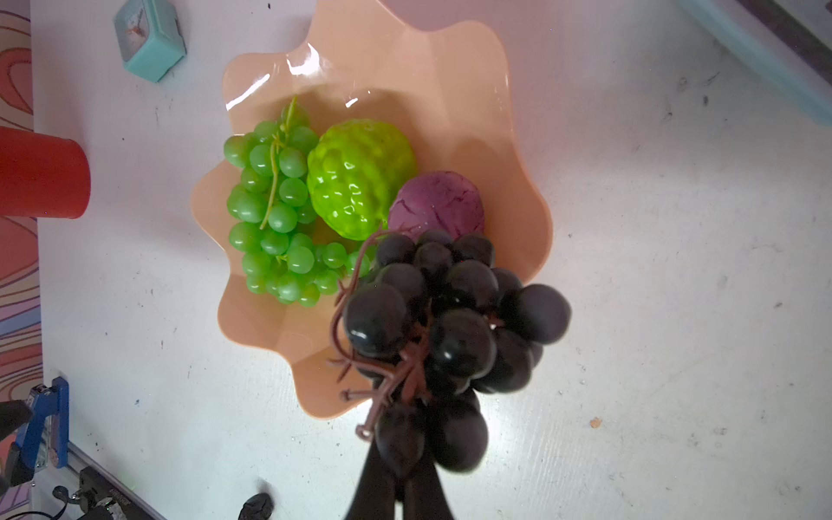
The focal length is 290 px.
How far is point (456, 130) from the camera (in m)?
0.183
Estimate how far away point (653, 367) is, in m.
0.182
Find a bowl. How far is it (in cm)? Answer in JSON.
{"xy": [371, 67], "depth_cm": 19.4}
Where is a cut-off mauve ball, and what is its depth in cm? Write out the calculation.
Pixel: (437, 201)
Endpoints: (391, 206), (482, 204)
Size in the image = √((482 − 391)² + (206 − 204)²) = 91 px
Physical size ≈ 4.9 cm
Distance from the camera = focal length × physical size / size in the image = 290 × 4.9 / 91 = 15.6 cm
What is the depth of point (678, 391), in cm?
17.8
